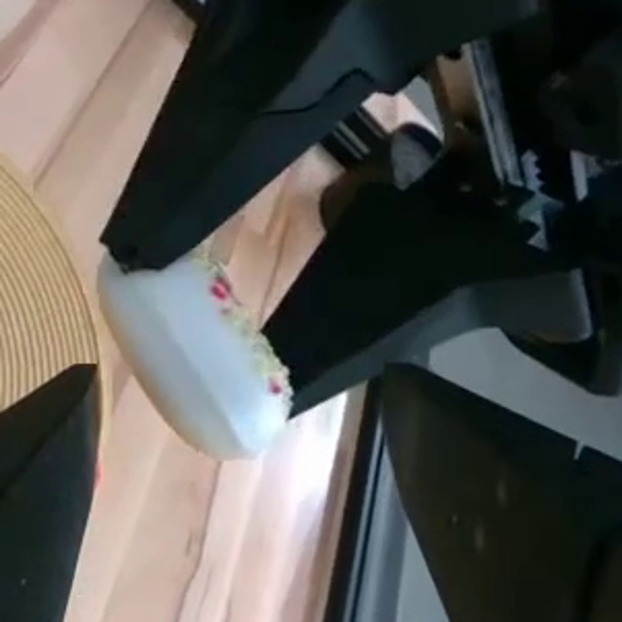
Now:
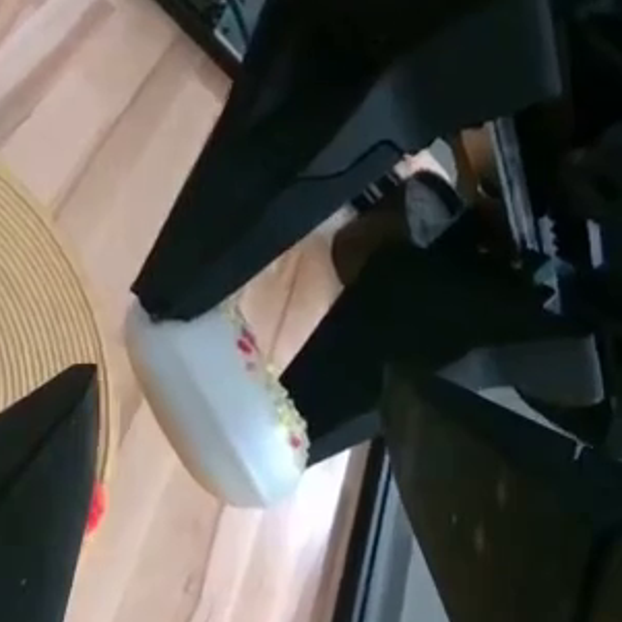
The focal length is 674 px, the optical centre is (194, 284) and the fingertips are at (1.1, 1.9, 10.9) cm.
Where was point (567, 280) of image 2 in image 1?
[552, 215]
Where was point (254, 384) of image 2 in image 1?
[231, 331]
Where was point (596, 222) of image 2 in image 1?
[579, 152]
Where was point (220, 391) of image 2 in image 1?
[196, 341]
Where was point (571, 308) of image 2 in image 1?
[556, 244]
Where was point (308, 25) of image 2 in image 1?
out of view
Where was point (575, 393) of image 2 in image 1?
[562, 330]
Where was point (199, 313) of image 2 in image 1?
[171, 261]
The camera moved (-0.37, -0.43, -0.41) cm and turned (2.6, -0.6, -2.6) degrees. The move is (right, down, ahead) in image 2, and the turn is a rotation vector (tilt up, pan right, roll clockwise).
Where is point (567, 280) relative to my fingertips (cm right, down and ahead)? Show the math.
Match in image 1: (552, 215)
Lens distortion: small
With the camera's turn undone = (552, 215) rotated by (-2.6, 0.6, 2.6) degrees = (562, 262)
Disparity in y = 262 − 280 = -18 px
Pixels from centre = 262 − 284 = -22 px
Depth = (focal length × move down − pixels from centre × move ahead) ÷ disparity = (674 × (-0.43) − (-22) × (-0.41)) ÷ (-18) = (-289.82 − 9.02) ÷ (-18) = -298.84 ÷ (-18) = 16.6 cm
Right of the camera = (x − centre x) × depth ÷ focal length = (567 − 194) × 16.6 ÷ 674 = 9.2 cm
Down from the camera = (y − centre y) × depth ÷ focal length = (280 − 284) × 16.6 ÷ 674 = -0.1 cm
From the fingertips = (right, down, depth) − fingertips = (9.2, -0.1, 16.6) − (1.1, 1.9, 10.9) = (8.1, -2.0, 5.7) cm
Is that point where the fingertips would close? no
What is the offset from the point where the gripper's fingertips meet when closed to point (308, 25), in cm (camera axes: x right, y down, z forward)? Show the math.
Match in image 1: out of view, so can't triangulate
Estimated depth ≈ 11.7 cm
Right of the camera = (x − centre x) × depth ÷ focal length = (308 − 194) × 11.7 ÷ 674 = 2.0 cm
Down from the camera = (y − centre y) × depth ÷ focal length = (25 − 284) × 11.7 ÷ 674 = -4.5 cm
From the fingertips = (right, down, depth) − fingertips = (2.0, -4.5, 11.7) − (1.1, 1.9, 10.9) = (0.9, -6.4, 0.8) cm
Is that point where the fingertips would close? no
